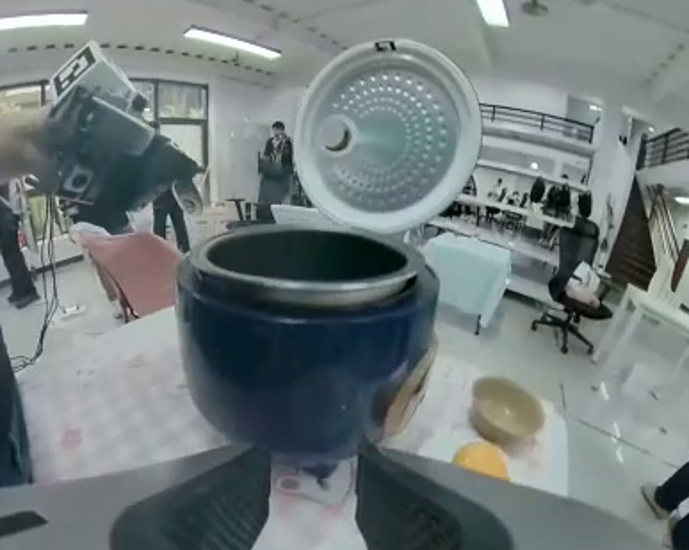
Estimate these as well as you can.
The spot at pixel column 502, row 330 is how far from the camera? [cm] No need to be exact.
222 centimeters.
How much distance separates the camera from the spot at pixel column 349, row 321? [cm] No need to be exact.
18 centimeters.
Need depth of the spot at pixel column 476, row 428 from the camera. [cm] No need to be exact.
33 centimeters.
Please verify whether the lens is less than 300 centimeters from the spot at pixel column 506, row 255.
Yep.
